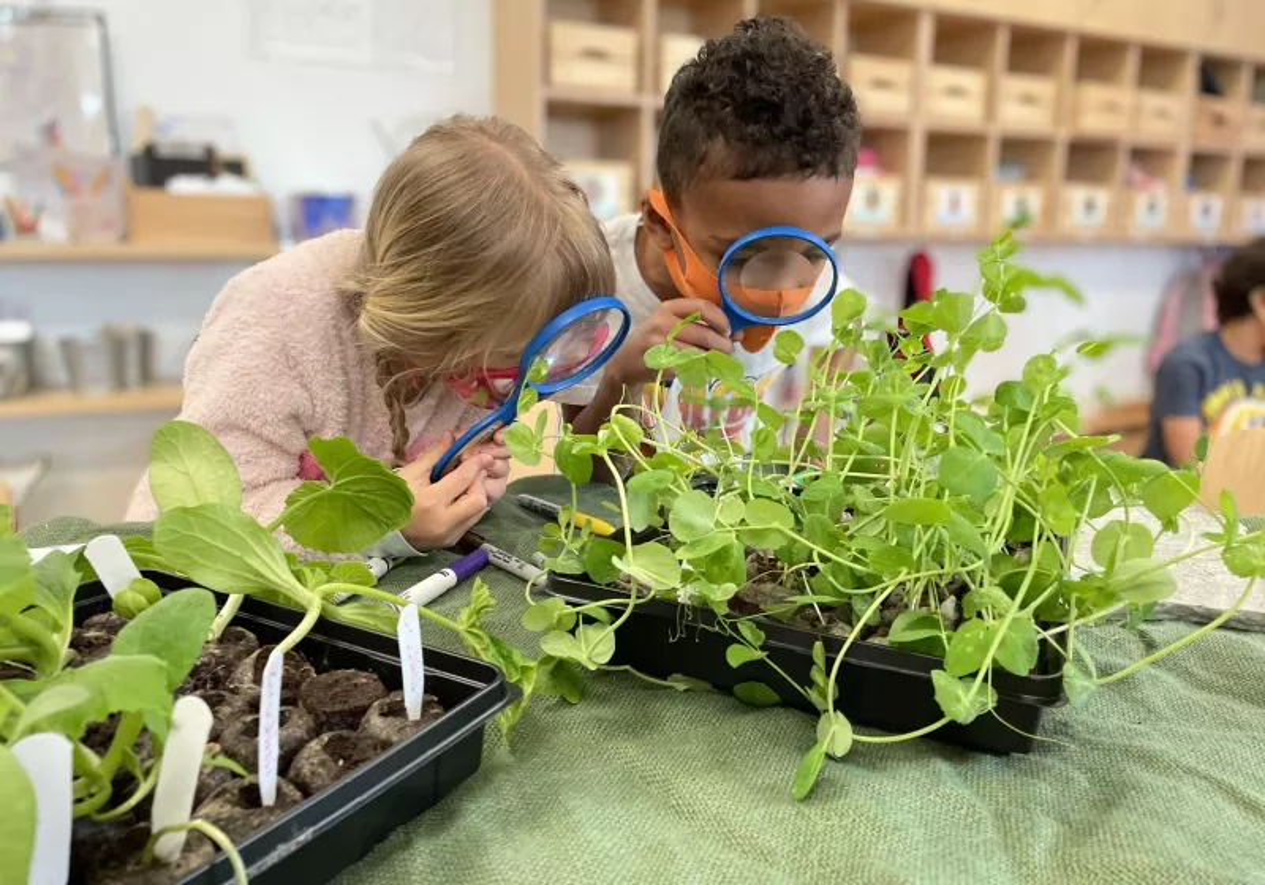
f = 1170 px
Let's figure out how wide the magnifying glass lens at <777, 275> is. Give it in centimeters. From the image, the width of the magnifying glass lens at <777, 275> is estimated at 8.1 centimetres.
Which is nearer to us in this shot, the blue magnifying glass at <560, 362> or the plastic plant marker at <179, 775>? Of the blue magnifying glass at <560, 362> and the plastic plant marker at <179, 775>, the lower depth value goes to the plastic plant marker.
